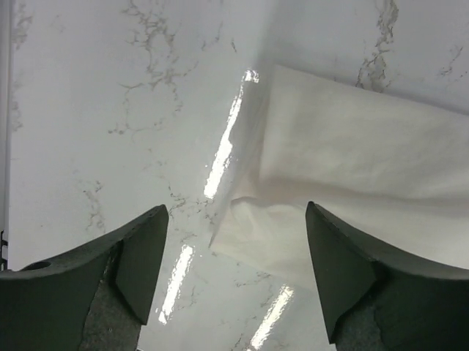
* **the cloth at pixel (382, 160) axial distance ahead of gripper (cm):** 5.8
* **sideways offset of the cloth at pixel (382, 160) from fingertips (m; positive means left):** -0.105
